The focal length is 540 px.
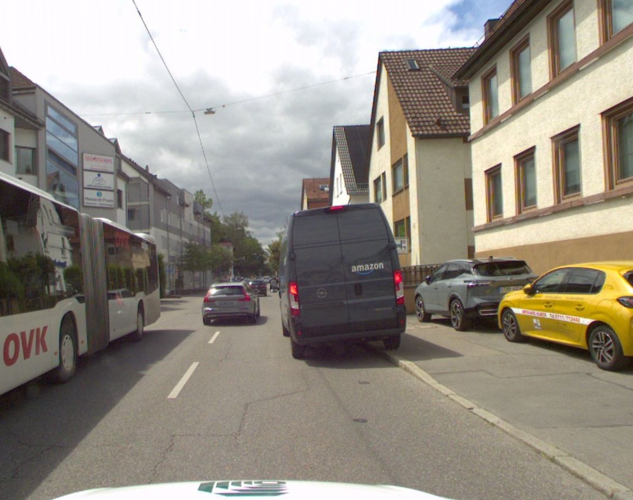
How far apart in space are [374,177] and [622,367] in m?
24.8

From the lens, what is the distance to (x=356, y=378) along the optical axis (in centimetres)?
811

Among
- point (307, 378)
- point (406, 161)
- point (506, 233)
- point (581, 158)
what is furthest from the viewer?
point (406, 161)

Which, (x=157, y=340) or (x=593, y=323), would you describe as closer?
(x=593, y=323)

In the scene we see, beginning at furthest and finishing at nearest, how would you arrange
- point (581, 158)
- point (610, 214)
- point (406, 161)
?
point (406, 161) → point (581, 158) → point (610, 214)

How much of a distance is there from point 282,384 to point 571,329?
4.48 metres

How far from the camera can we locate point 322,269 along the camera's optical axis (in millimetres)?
9639

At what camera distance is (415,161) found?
2424 centimetres

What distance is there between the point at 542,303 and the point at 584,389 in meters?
2.74

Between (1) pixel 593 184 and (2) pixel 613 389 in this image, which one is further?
(1) pixel 593 184

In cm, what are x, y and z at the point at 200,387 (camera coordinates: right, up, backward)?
(-166, -189, -728)

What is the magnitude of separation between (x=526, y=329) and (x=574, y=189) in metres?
4.91

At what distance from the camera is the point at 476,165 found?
1807 centimetres

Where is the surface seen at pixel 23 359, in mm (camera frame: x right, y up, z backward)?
(-3670, -1348, -6168)

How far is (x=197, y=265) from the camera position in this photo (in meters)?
61.5

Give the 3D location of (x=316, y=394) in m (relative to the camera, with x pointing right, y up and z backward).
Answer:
(-0.04, -1.86, -6.98)

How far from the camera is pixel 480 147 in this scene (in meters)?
17.8

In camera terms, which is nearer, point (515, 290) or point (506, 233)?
point (515, 290)

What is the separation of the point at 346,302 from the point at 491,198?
925 cm

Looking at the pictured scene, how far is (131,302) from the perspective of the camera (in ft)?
41.8

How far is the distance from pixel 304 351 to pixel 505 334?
154 inches

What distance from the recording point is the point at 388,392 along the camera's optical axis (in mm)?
7085

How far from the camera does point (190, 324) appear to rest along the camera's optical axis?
1859cm
